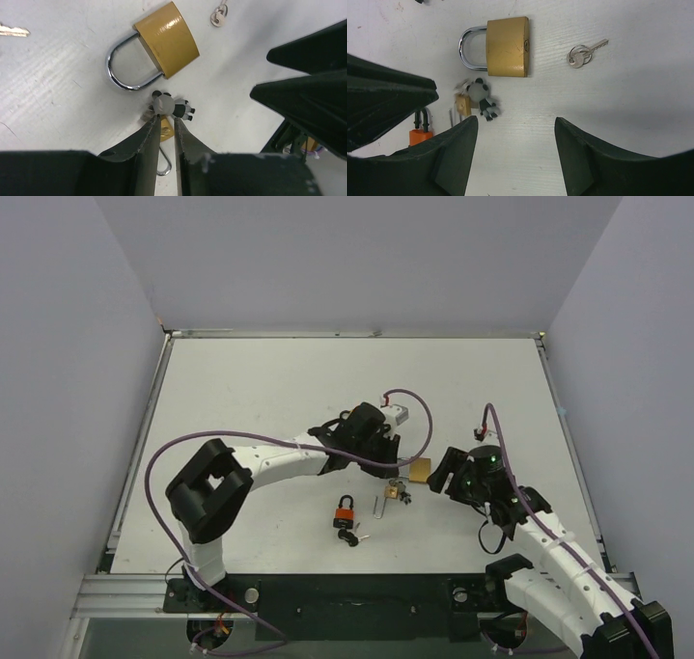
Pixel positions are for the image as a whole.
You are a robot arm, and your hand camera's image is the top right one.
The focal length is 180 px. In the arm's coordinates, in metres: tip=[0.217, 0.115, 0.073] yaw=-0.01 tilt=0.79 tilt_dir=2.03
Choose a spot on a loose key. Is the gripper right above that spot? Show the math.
Loose key: pixel (595, 46)
Where the gripper would land: (541, 102)
Offset right in the image: about 0.055 m
Offset up in the image: about 0.065 m
Image right, in the arm's axes = (cos(yaw), sin(yaw)) = (cos(-0.01), sin(-0.01)) = (1.000, -0.010)
Image up, in the arm's axes = (-sin(yaw), cos(yaw)) = (0.010, 1.000)
Move = offset right * image right + offset up * image up = 0.055 * (1.000, -0.010) + 0.065 * (0.010, 1.000) = (0.056, 0.064) m
Target = tip + move = (0.217, 0.115) + (0.056, 0.064) = (0.273, 0.179) m
Distance to move = sqrt(0.056^2 + 0.064^2) = 0.085 m
Lined up (within 0.02 m)? 0.085 >= 0.02, so no
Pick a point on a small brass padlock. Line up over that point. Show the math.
Small brass padlock: pixel (463, 104)
Where the gripper would land: (541, 102)
Offset right in the image: about -0.102 m
Offset up in the image: about -0.008 m
Image right, in the arm's axes = (cos(yaw), sin(yaw)) = (cos(-0.01), sin(-0.01)) = (1.000, -0.010)
Image up, in the arm's axes = (-sin(yaw), cos(yaw)) = (0.010, 1.000)
Move = offset right * image right + offset up * image up = -0.102 * (1.000, -0.010) + (-0.008) * (0.010, 1.000) = (-0.102, -0.007) m
Target = tip + move = (0.217, 0.115) + (-0.102, -0.007) = (0.115, 0.108) m
Distance to move = sqrt((-0.102)^2 + (-0.007)^2) = 0.102 m
Lined up already (within 0.02 m)? 0.102 >= 0.02, so no
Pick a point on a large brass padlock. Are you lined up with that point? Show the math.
Large brass padlock: pixel (507, 46)
Where the gripper would land: (541, 102)
Offset right in the image: about -0.036 m
Offset up in the image: about 0.065 m
Image right, in the arm's axes = (cos(yaw), sin(yaw)) = (cos(-0.01), sin(-0.01)) = (1.000, -0.010)
Image up, in the arm's axes = (-sin(yaw), cos(yaw)) = (0.010, 1.000)
Move = offset right * image right + offset up * image up = -0.036 * (1.000, -0.010) + 0.065 * (0.010, 1.000) = (-0.035, 0.065) m
Target = tip + move = (0.217, 0.115) + (-0.035, 0.065) = (0.182, 0.180) m
Distance to move = sqrt((-0.035)^2 + 0.065^2) = 0.074 m
Lined up (within 0.02 m)? 0.074 >= 0.02, so no
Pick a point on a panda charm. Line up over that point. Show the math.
Panda charm: pixel (482, 96)
Where the gripper would land: (541, 102)
Offset right in the image: about -0.077 m
Offset up in the image: about 0.003 m
Image right, in the arm's axes = (cos(yaw), sin(yaw)) = (cos(-0.01), sin(-0.01)) = (1.000, -0.010)
Image up, in the arm's axes = (-sin(yaw), cos(yaw)) = (0.010, 1.000)
Move = offset right * image right + offset up * image up = -0.077 * (1.000, -0.010) + 0.003 * (0.010, 1.000) = (-0.077, 0.004) m
Target = tip + move = (0.217, 0.115) + (-0.077, 0.004) = (0.140, 0.119) m
Distance to move = sqrt((-0.077)^2 + 0.004^2) = 0.077 m
Lined up already (within 0.02 m)? 0.077 >= 0.02, so no
